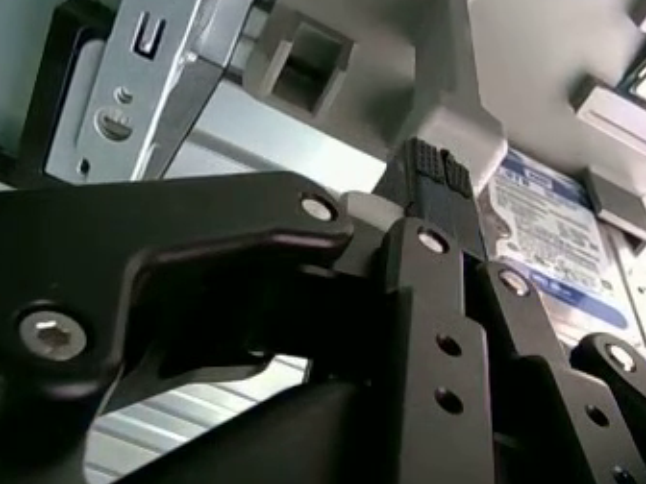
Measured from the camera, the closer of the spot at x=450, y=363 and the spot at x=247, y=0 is the spot at x=450, y=363.
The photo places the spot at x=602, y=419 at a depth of 95 mm.
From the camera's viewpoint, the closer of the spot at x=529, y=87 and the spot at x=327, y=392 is the spot at x=327, y=392.
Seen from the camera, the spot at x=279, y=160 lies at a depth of 400 mm.
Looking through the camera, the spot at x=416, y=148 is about 162 mm away.
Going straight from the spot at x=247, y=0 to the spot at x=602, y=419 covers 293 mm.
